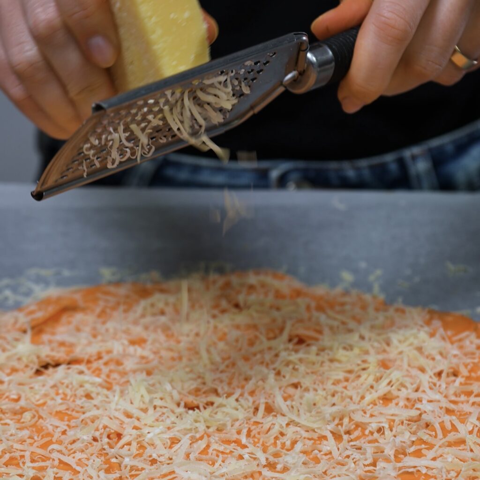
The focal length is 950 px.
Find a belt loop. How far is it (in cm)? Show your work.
Location: (421, 169)
Edge pixels: (412, 148), (429, 189)
Size in the image = sqrt((429 - 412)**2 + (189 - 148)**2) = 44 px
Physical size ~ 3.0 cm
Depth = focal length * physical size / size in the image = 950 * 3.0 / 44 = 64.8 cm
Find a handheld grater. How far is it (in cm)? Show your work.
Location: (163, 140)
Edge pixels: (32, 193), (356, 37)
Size in the image = sqrt((356 - 32)**2 + (193 - 37)**2) = 360 px
Physical size ~ 15.6 cm
Depth = focal length * physical size / size in the image = 950 * 15.6 / 360 = 41.2 cm
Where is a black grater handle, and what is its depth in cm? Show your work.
Location: (341, 52)
Edge pixels: (335, 83), (346, 30)
Size in the image = sqrt((346 - 335)**2 + (83 - 30)**2) = 54 px
Physical size ~ 2.4 cm
Depth = focal length * physical size / size in the image = 950 * 2.4 / 54 = 42.2 cm
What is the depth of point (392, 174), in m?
0.65
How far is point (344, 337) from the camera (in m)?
0.48
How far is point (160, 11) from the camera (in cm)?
41.1
